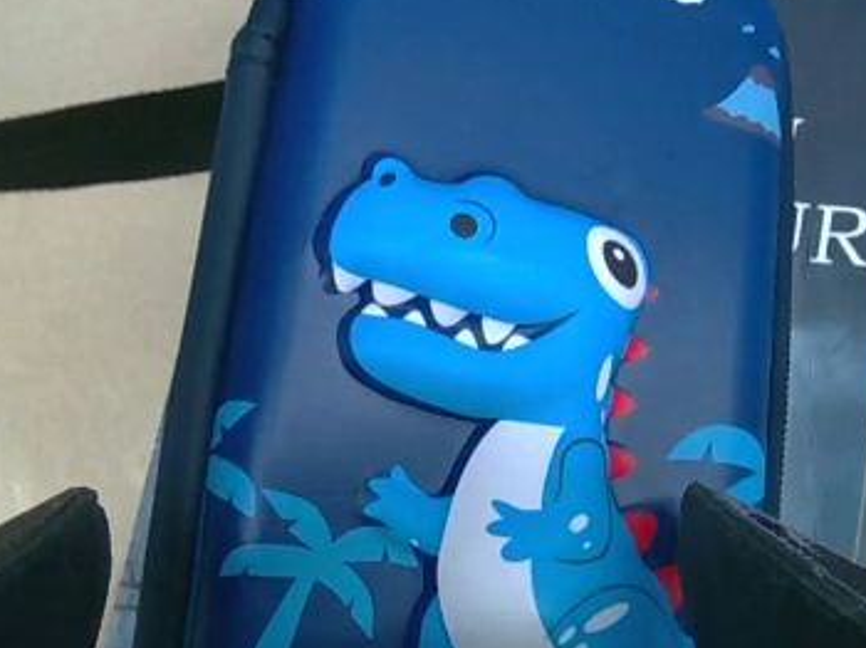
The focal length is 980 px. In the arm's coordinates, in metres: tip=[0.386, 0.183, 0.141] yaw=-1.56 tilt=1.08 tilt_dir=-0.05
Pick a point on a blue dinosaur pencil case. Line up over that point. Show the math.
Blue dinosaur pencil case: at (488, 305)
Going straight down, the gripper lands at: (391, 510)
Offset right in the picture ≈ 0.014 m
Offset up in the picture ≈ 0.031 m
Picture right, in the arm's axes = (cos(yaw), sin(yaw)) = (cos(-1.56), sin(-1.56)) = (0.011, -1.000)
Picture up, in the arm's axes = (-sin(yaw), cos(yaw)) = (1.000, 0.011)
Move = offset right * picture right + offset up * picture up = 0.014 * (0.011, -1.000) + 0.031 * (1.000, 0.011) = (0.031, -0.014) m
Goal = tip + move = (0.386, 0.183) + (0.031, -0.014) = (0.417, 0.169) m
Distance to move = sqrt(0.031^2 + (-0.014)^2) = 0.034 m
Already lined up (within 0.02 m)? 0.034 >= 0.02, so no
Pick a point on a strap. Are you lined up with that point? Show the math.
Strap: at (137, 137)
Going straight down, the gripper lands at: (391, 510)
Offset right in the picture ≈ -0.062 m
Offset up in the picture ≈ 0.114 m
Picture right, in the arm's axes = (cos(yaw), sin(yaw)) = (cos(-1.56), sin(-1.56)) = (0.011, -1.000)
Picture up, in the arm's axes = (-sin(yaw), cos(yaw)) = (1.000, 0.011)
Move = offset right * picture right + offset up * picture up = -0.062 * (0.011, -1.000) + 0.114 * (1.000, 0.011) = (0.113, 0.063) m
Goal = tip + move = (0.386, 0.183) + (0.113, 0.063) = (0.499, 0.246) m
Distance to move = sqrt(0.113^2 + 0.063^2) = 0.129 m
Lined up (within 0.02 m)? 0.129 >= 0.02, so no
